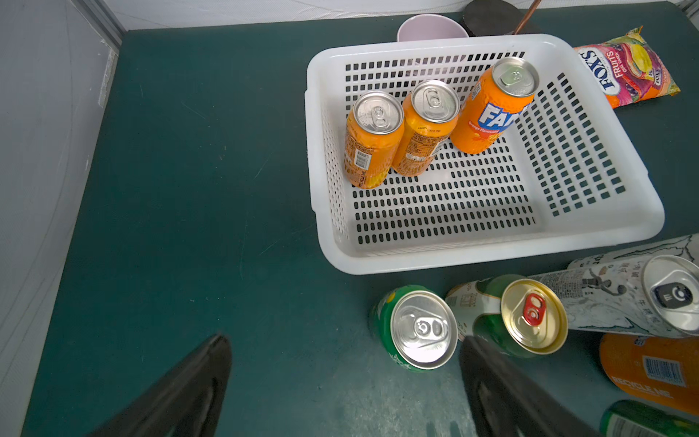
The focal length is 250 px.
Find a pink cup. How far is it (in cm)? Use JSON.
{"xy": [431, 28], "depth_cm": 40.3}
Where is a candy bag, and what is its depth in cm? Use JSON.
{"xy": [628, 67], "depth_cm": 39.9}
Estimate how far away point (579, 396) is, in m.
0.279
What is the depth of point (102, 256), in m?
0.324
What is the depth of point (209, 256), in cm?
32.6
